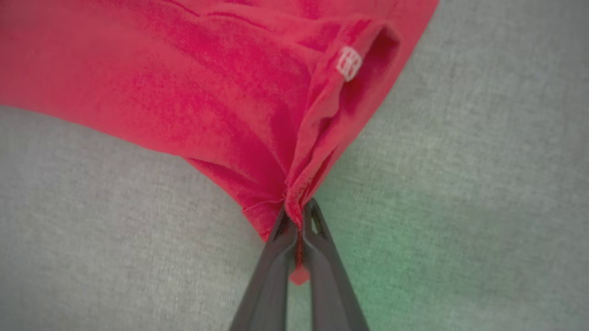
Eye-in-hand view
the spot at pixel (231,165) depth (from camera) = 99 millimetres
the spot at pixel (281,121) depth value = 98 millimetres
the spot at pixel (463,50) distance from lens = 100 millimetres
